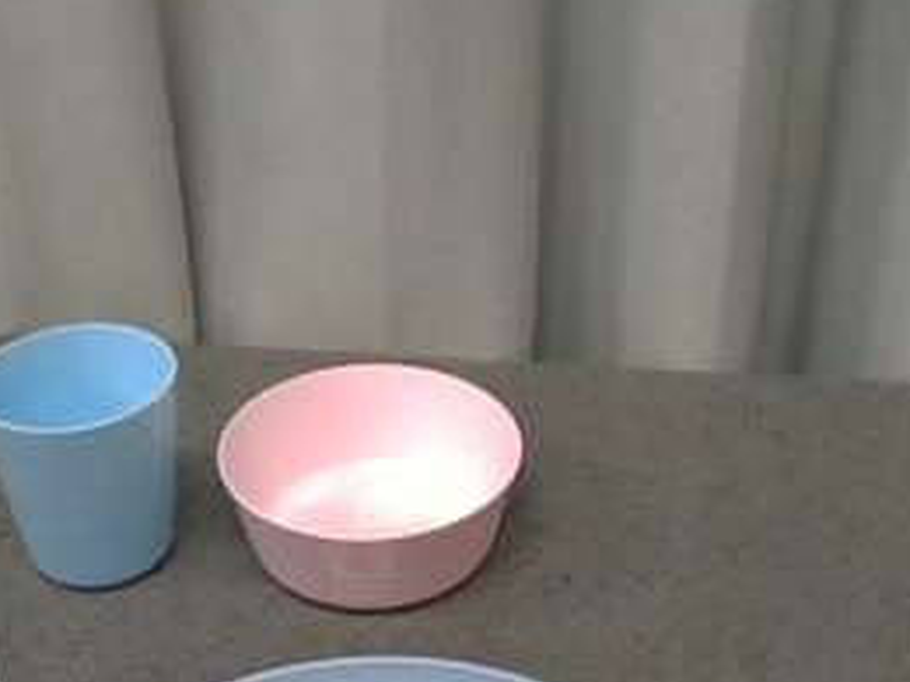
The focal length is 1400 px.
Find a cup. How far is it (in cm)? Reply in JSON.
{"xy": [54, 400], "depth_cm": 56.7}
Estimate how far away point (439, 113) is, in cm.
63.1
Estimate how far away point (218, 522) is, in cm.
58.9
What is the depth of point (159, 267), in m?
0.69
